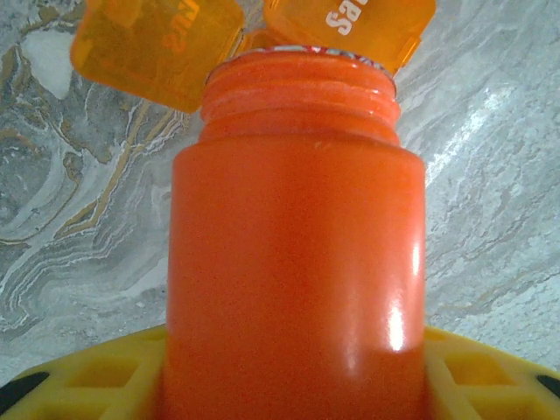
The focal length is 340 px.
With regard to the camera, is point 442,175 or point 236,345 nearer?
point 236,345

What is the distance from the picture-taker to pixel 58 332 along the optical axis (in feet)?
0.442

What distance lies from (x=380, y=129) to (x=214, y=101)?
0.106 feet

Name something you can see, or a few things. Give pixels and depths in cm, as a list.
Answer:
- pill bottle [293, 262]: 5.5 cm

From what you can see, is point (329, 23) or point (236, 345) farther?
point (329, 23)

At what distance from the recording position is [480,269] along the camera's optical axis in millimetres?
137

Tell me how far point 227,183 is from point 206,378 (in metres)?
0.033

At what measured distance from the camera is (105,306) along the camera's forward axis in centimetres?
13.3

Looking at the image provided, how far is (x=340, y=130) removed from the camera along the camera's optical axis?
6.1 centimetres

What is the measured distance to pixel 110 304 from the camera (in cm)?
13.2

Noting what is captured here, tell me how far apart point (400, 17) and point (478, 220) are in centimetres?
8.2

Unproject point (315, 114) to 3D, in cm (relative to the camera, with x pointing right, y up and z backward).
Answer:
(0.5, 1.7, -6.1)

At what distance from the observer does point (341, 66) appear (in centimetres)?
6.1

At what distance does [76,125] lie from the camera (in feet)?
0.369

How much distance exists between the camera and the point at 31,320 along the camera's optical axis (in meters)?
0.133

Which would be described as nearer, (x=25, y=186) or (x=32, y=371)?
(x=32, y=371)

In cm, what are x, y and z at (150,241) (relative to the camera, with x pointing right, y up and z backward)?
(-4.9, -1.2, -12.6)

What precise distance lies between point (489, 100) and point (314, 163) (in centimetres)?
9.6
